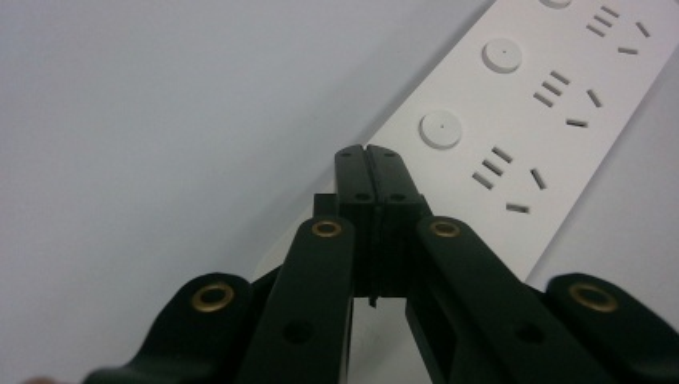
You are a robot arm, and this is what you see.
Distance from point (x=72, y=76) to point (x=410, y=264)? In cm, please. 18.4 centimeters
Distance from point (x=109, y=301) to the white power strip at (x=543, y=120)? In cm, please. 17.8 centimeters
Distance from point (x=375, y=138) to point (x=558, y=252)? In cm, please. 9.0 centimeters
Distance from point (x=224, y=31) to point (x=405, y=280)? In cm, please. 15.7 centimeters
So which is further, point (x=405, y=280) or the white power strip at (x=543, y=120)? The white power strip at (x=543, y=120)
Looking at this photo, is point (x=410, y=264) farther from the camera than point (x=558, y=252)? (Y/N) N
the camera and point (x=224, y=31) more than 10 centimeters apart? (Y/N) Y
